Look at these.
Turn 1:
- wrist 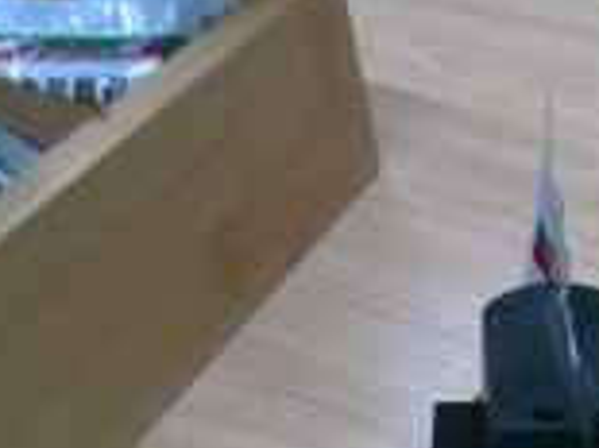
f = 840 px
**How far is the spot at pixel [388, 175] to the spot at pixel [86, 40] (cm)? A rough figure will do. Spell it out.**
Ten centimetres

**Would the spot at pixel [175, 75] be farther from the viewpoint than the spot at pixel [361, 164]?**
No

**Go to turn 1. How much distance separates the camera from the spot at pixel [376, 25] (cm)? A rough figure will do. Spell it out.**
Thirty-six centimetres

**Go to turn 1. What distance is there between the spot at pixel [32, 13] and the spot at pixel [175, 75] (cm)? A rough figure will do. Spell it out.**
Five centimetres

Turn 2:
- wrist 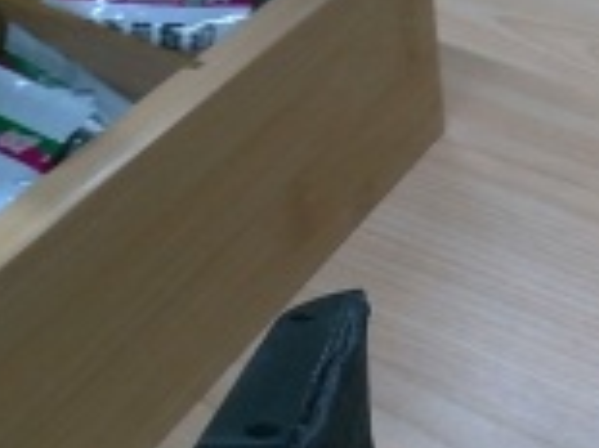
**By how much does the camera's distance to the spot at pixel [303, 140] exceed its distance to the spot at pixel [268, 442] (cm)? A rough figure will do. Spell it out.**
Fifteen centimetres

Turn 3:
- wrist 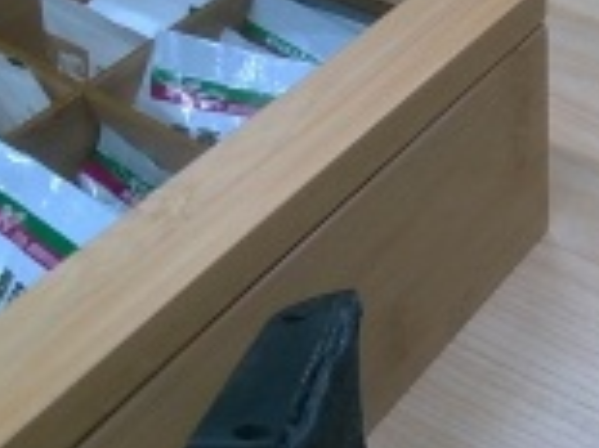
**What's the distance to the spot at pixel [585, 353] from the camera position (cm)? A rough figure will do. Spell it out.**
Twenty-two centimetres

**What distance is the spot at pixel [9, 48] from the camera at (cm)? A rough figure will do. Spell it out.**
Twenty-four centimetres

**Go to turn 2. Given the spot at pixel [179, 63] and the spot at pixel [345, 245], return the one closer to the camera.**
The spot at pixel [179, 63]

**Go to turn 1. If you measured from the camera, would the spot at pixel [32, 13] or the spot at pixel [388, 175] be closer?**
The spot at pixel [32, 13]

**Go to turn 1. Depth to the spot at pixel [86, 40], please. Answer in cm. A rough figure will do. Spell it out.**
Twenty-three centimetres

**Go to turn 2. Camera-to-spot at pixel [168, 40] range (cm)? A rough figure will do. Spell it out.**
Twenty-two centimetres

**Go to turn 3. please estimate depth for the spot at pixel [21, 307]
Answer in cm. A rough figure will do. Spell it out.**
Sixteen centimetres

